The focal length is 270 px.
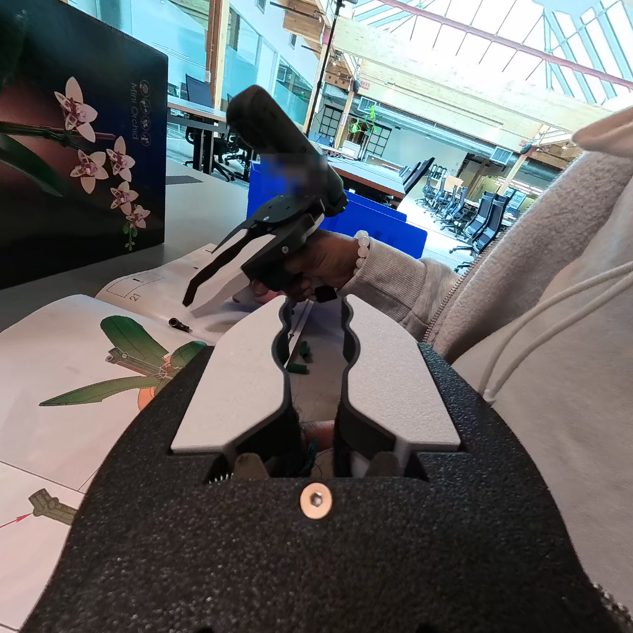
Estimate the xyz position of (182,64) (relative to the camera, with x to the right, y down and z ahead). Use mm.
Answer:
(-2109, -3972, 4180)

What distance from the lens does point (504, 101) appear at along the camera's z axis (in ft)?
15.735

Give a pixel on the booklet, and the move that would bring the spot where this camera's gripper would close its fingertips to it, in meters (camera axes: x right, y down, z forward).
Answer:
(68,342), offset (-0.167, 0.026, 0.035)

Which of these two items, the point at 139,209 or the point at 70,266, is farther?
the point at 139,209

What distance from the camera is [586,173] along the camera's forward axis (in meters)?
0.182

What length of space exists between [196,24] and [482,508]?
250.08 inches

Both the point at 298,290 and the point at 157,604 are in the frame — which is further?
the point at 298,290

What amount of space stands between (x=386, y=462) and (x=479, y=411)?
0.100 feet

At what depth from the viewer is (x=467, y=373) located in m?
0.211

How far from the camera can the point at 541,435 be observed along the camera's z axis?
0.495 feet

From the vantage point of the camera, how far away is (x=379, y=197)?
5.948 feet

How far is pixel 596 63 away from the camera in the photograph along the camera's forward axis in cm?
411.3

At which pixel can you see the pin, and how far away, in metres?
(178, 324), 0.227 metres

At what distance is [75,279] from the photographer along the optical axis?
24.4 centimetres

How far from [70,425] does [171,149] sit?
4.789 metres

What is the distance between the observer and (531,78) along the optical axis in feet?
15.523

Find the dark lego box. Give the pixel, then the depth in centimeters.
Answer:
(68, 171), 21.4 centimeters

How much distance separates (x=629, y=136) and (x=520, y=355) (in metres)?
0.128

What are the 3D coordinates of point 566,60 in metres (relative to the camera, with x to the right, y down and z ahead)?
(3.900, -3.988, 4.142)

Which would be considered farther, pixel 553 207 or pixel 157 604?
pixel 553 207
